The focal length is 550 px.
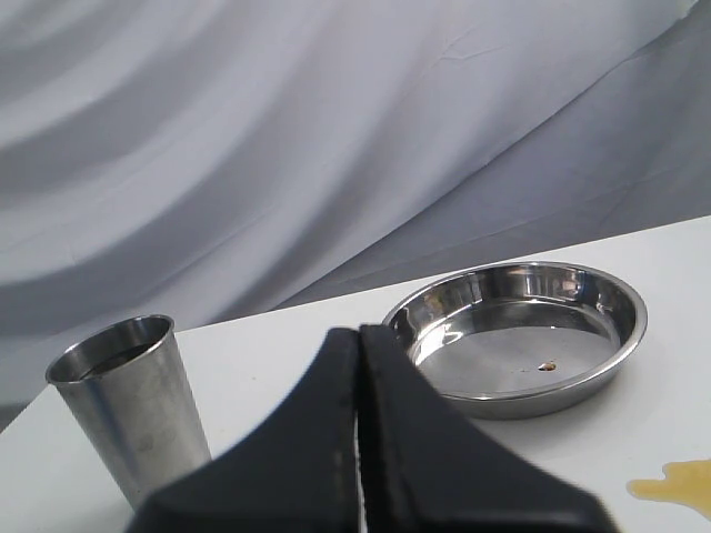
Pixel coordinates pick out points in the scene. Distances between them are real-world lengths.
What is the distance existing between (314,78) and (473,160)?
321 mm

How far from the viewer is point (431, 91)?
0.958 metres

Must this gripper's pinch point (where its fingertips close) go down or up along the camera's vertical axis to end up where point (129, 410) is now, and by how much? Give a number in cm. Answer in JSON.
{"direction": "down", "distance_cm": 7.5}

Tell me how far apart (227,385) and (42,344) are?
749 mm

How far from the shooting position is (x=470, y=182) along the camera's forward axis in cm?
101.7

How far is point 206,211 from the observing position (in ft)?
3.421

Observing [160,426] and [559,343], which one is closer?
[160,426]

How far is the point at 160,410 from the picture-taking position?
0.366 meters

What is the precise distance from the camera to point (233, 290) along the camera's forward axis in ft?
3.686

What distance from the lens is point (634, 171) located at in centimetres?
98.6

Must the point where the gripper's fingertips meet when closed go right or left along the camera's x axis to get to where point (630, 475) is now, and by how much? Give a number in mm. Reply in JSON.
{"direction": "right", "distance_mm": 173}

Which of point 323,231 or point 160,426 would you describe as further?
point 323,231

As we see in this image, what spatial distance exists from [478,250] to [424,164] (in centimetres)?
20.2

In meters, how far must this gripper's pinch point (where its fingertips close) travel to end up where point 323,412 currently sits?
0.041

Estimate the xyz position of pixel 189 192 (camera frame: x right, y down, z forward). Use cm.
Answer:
(-30.5, -9.2, 102.0)

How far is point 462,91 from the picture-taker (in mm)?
955

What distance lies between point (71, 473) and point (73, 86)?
2.237 feet

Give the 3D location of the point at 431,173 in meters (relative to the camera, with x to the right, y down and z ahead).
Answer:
(0.145, -0.126, 1.011)

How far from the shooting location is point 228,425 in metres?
0.511

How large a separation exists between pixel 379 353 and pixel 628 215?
104.3 centimetres

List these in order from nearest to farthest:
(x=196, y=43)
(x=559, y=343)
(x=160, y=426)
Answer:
(x=160, y=426) < (x=559, y=343) < (x=196, y=43)

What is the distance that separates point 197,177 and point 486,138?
1.740 feet

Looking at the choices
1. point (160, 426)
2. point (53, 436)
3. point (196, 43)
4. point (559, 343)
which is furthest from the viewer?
point (196, 43)

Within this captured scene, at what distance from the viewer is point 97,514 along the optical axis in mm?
447

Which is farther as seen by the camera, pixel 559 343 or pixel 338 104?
pixel 338 104

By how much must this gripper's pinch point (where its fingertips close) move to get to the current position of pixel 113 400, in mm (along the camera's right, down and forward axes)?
(-151, 67, 224)

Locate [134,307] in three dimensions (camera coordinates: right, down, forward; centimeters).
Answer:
(-44.5, 13.3, 112.1)
